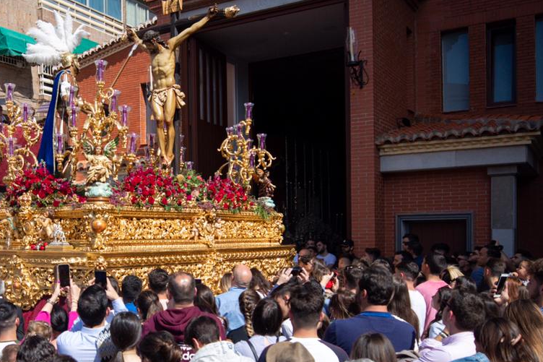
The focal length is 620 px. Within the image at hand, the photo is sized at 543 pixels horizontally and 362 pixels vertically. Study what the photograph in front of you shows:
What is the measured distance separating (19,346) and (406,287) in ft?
11.2

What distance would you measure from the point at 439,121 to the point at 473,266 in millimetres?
5954

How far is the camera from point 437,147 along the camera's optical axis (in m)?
14.3

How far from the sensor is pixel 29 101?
24.3 metres

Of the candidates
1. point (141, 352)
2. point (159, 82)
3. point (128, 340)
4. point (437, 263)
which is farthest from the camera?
point (159, 82)

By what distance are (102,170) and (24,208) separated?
1476mm

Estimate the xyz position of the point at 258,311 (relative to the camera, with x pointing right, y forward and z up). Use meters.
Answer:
(-0.12, 4.78, -1.00)

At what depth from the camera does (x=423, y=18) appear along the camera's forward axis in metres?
17.1

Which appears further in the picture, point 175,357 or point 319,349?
point 319,349

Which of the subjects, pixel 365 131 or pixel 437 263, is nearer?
pixel 437 263

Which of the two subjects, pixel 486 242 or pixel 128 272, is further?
pixel 486 242

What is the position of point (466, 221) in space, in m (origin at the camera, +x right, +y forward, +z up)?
(4.17, 14.52, -0.91)

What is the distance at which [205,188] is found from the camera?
38.5ft

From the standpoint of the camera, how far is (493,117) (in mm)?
16195

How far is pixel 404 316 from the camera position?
568 cm

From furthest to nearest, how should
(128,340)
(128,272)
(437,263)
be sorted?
(128,272)
(437,263)
(128,340)

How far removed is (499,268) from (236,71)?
11903mm

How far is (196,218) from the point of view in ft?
35.7

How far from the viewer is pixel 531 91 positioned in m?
16.0

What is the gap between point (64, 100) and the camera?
1036 cm

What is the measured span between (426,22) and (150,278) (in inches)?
503

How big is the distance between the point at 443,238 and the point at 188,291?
10490mm

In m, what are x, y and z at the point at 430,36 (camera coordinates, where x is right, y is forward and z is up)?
(3.97, 16.97, 3.70)
